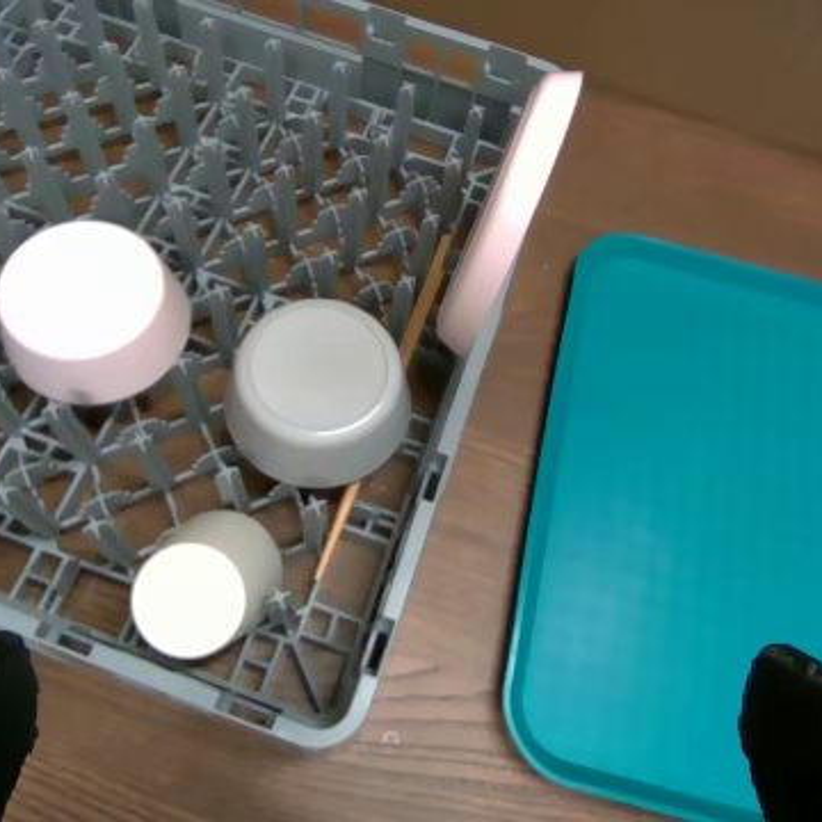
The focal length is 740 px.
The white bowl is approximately 10 centimeters in width.
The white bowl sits 44 centimeters from the camera.
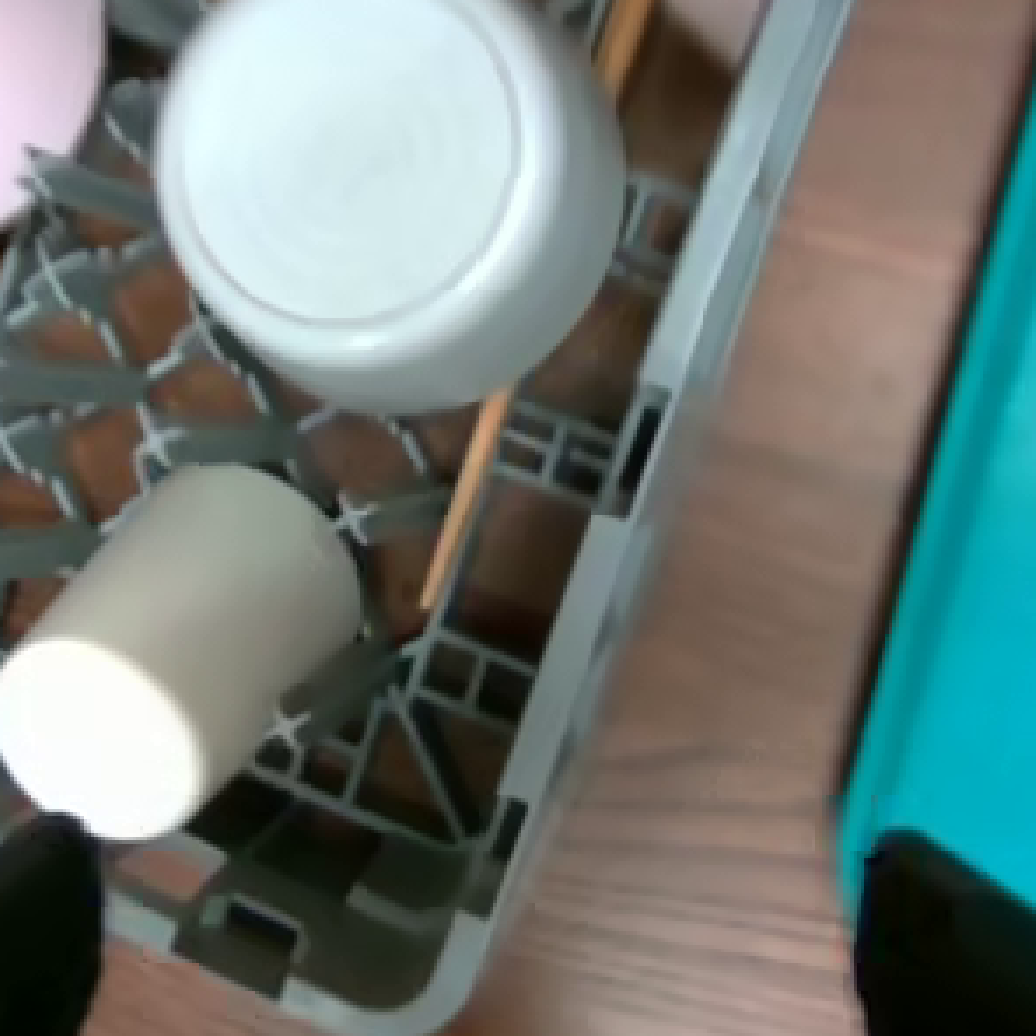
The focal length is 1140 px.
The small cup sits 26 centimeters from the camera.
